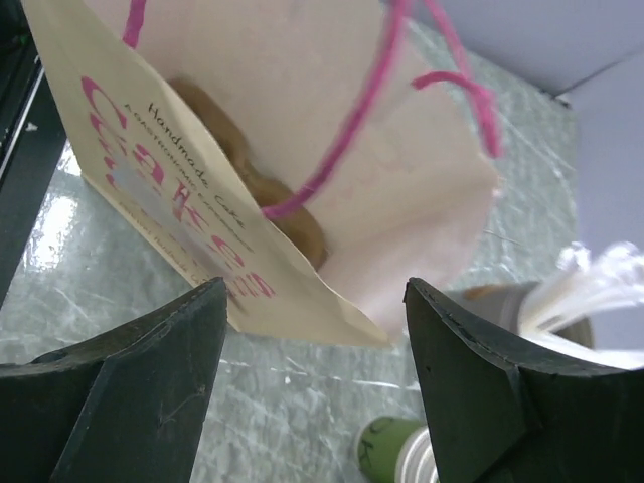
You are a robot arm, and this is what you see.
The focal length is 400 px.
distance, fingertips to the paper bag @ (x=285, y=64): 18.5 cm
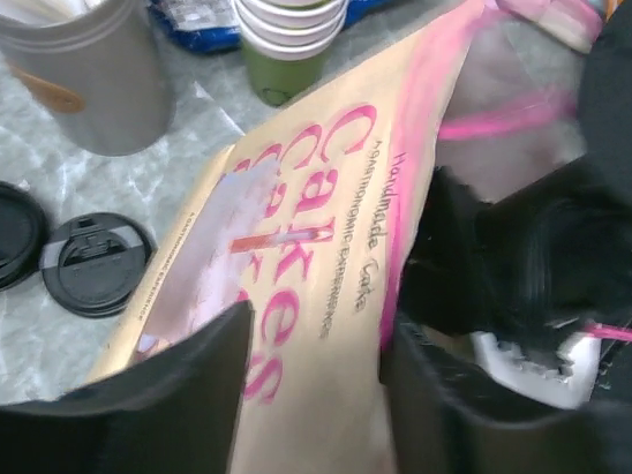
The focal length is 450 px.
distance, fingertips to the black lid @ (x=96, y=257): 28.7 cm
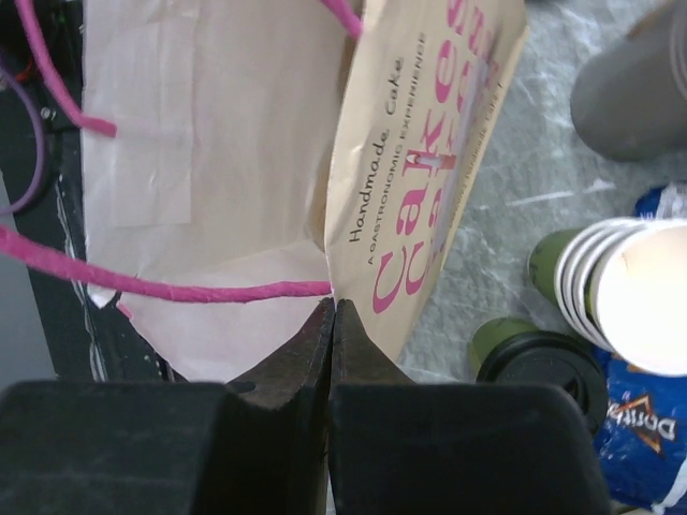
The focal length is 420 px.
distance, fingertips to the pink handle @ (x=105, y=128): 38.5 cm
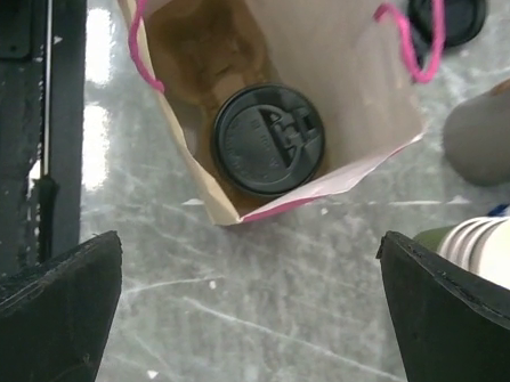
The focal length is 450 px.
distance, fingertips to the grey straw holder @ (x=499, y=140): 36.8 cm
